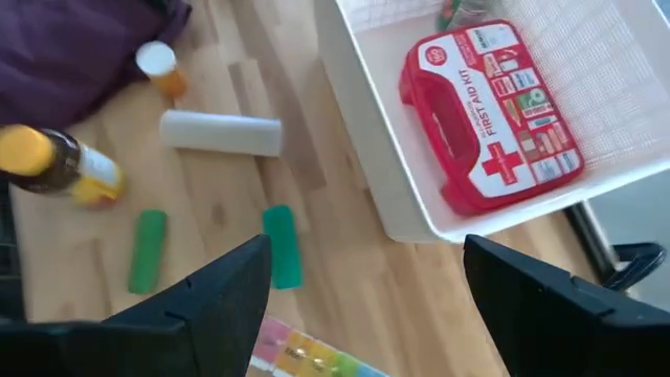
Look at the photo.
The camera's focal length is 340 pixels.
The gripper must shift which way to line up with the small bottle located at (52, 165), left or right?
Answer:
left
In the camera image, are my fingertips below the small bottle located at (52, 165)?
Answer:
Yes.
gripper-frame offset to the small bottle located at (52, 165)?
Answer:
Left: 31.4 cm, down: 4.8 cm and forward: 24.0 cm.
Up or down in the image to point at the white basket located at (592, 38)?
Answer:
up
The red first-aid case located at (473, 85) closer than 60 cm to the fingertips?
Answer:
Yes.
